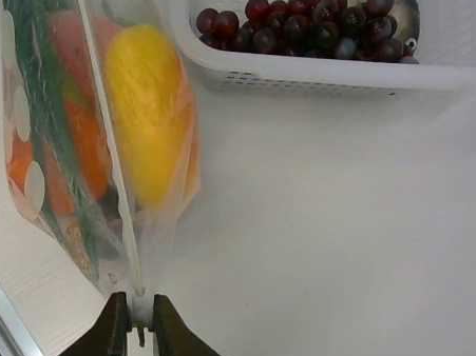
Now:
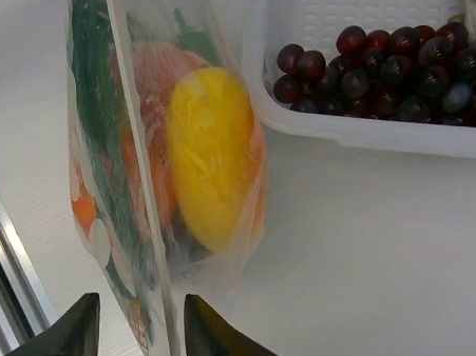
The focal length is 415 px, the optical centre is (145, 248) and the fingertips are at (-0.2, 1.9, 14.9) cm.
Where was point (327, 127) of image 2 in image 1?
[248, 63]
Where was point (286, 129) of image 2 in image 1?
[212, 64]
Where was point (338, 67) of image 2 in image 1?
[249, 29]
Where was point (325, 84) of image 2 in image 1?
[240, 43]
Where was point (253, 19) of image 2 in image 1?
out of view
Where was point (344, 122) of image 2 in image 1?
[262, 58]
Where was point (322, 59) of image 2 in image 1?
[236, 18]
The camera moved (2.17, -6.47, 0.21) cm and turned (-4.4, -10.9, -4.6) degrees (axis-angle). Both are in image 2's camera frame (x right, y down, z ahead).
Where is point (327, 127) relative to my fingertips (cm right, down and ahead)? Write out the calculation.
Match in image 1: (248, 63)
Lens distortion: small
Without the rotation = (248, 63) rotated by (4.4, 10.9, 4.6) degrees = (361, 21)
Disparity in y = 21 - 127 = -106 px
Pixels from centre = 21 - 248 = -227 px
Depth = (focal length * move down - pixels from centre * move ahead) / disparity = (415 * (-6.47) - (-227) * 0.21) / (-106) = (-2685.05 - (-47.67)) / (-106) = -2637.38 / (-106) = 24.9 cm
Right of the camera = (x - centre x) * depth / focal length = (327 - 145) * 24.9 / 415 = 10.9 cm
Down from the camera = (y - centre y) * depth / focal length = (127 - 248) * 24.9 / 415 = -7.3 cm
From the fingertips = (right, down, depth) - fingertips = (10.9, -7.3, 24.9) - (-0.2, 1.9, 14.9) = (11.1, -9.2, 10.0) cm
If I closed now, would that point be between the fingertips? no
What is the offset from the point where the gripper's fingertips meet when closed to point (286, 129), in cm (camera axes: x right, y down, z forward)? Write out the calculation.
Match in image 1: (212, 64)
Lens distortion: small
Without the rotation = (212, 64) rotated by (4.4, 10.9, 4.6) degrees = (319, 23)
Disparity in y = 23 - 129 = -106 px
Pixels from centre = 23 - 248 = -225 px
Depth = (focal length * move down - pixels from centre * move ahead) / disparity = (415 * (-6.47) - (-225) * 0.21) / (-106) = (-2685.05 - (-47.25)) / (-106) = -2637.8 / (-106) = 24.9 cm
Right of the camera ~ 8.5 cm
Down from the camera ~ -7.3 cm
From the fingertips = (right, down, depth) - fingertips = (8.5, -7.3, 24.9) - (-0.2, 1.9, 14.9) = (8.7, -9.2, 10.0) cm
If I closed now, would that point be between the fingertips? no
